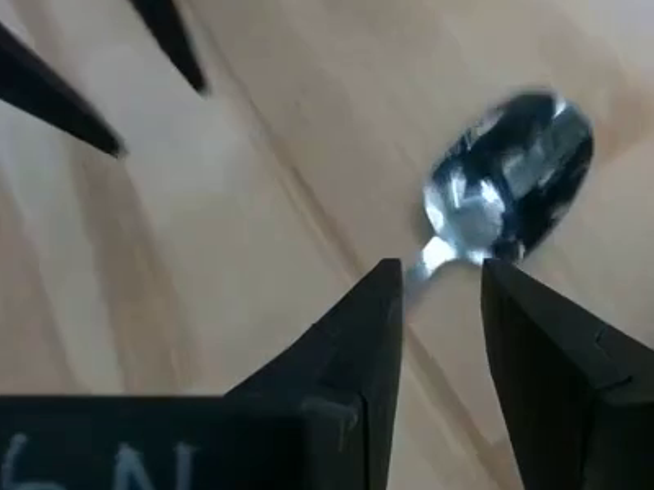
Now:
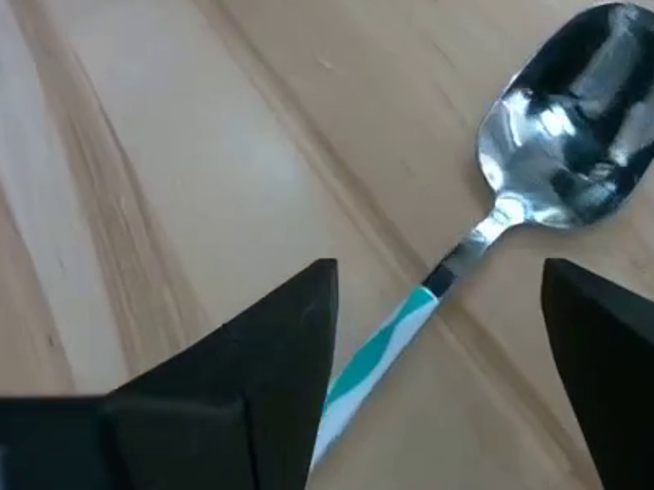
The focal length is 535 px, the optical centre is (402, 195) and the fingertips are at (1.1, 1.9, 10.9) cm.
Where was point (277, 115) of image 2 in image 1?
[260, 153]
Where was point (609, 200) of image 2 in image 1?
[523, 247]
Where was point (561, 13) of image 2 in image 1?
[499, 88]
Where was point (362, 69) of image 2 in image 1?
[335, 120]
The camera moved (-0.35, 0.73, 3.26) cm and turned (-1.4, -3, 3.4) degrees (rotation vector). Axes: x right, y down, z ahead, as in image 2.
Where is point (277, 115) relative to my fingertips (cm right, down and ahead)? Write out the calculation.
Same point in image 1: (260, 153)
Lens distortion: small
With the camera's turn undone = (260, 153) rotated by (1.4, 3, -3.4) degrees = (287, 148)
Disparity in y = 148 - 115 = 33 px
Pixels from centre = 148 - 195 = -47 px
Depth = (focal length · move down - pixels from centre · move ahead) / disparity = (535 · 0.73 - (-47) · 3.26) / 33 = (390.55 - (-153.22)) / 33 = 543.77 / 33 = 16.5 cm
Right of the camera = (x - centre x) · depth / focal length = (277 - 402) · 16.5 / 535 = -3.9 cm
Down from the camera = (y - centre y) · depth / focal length = (115 - 195) · 16.5 / 535 = -2.5 cm
Offset = (right, down, depth) - fingertips = (-3.9, -2.5, 16.5) - (1.1, 1.9, 10.9) = (-5.0, -4.4, 5.6) cm
Between the fingers? no
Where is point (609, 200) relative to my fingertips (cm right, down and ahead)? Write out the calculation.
Same point in image 1: (523, 247)
Lens distortion: small
With the camera's turn undone = (523, 247) rotated by (1.4, 3, -3.4) degrees = (555, 226)
Disparity in x = 555 - 609 = -54 px
Pixels from centre = 555 - 402 = 153 px
Depth = (focal length · move right - pixels from centre · move ahead) / disparity = (535 · (-0.35) - 153 · 3.26) / (-54) = (-187.25 - 498.78) / (-54) = -686.03 / (-54) = 12.7 cm
Right of the camera = (x - centre x) · depth / focal length = (609 - 402) · 12.7 / 535 = 4.9 cm
Down from the camera = (y - centre y) · depth / focal length = (200 - 195) · 12.7 / 535 = 0.1 cm
Offset = (right, down, depth) - fingertips = (4.9, 0.1, 12.7) - (1.1, 1.9, 10.9) = (3.8, -1.8, 1.8) cm
Between the fingers? no
